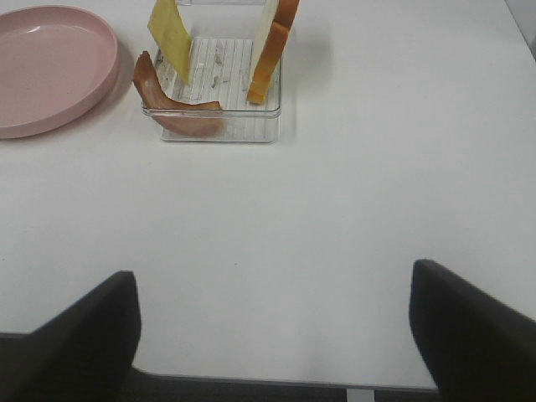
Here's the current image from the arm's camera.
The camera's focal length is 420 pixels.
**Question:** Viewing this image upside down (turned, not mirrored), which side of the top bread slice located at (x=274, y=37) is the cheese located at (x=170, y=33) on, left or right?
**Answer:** right

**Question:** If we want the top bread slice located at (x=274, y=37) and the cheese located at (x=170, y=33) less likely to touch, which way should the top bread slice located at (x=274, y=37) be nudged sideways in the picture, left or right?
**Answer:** right

